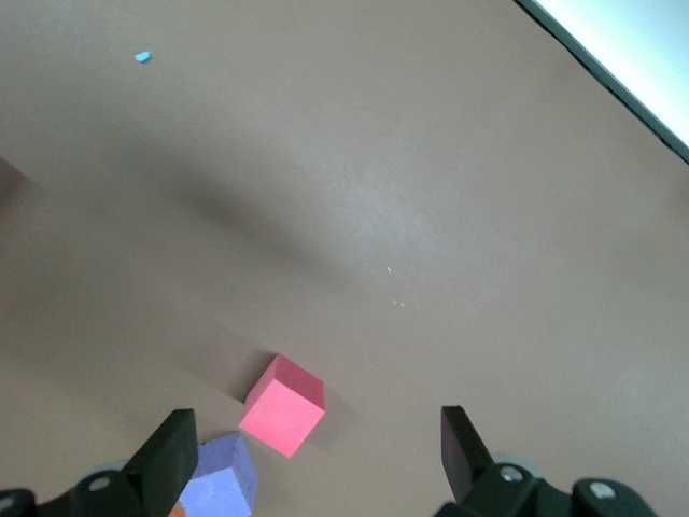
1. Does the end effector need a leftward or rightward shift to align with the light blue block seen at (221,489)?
left
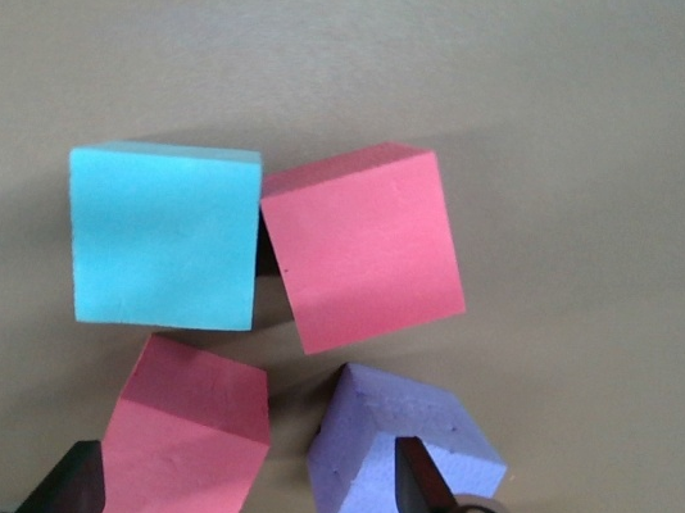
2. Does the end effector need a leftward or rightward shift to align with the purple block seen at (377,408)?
right
